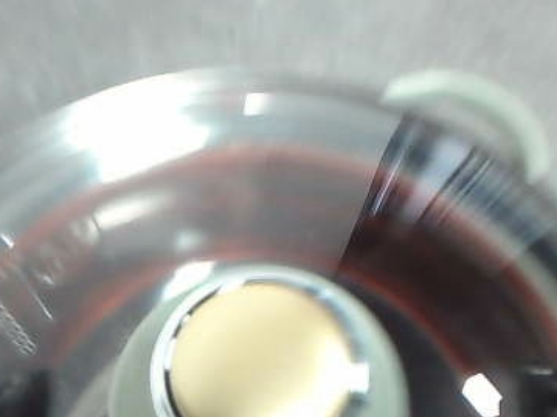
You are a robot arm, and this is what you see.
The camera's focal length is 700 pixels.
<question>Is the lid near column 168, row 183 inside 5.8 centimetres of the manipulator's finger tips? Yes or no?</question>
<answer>no</answer>
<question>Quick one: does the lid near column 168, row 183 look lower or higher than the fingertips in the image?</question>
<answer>higher</answer>
